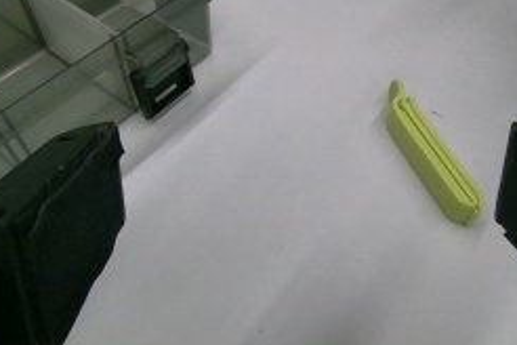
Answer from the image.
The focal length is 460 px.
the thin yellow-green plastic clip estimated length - 58 mm.
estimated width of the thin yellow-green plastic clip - 15 mm.
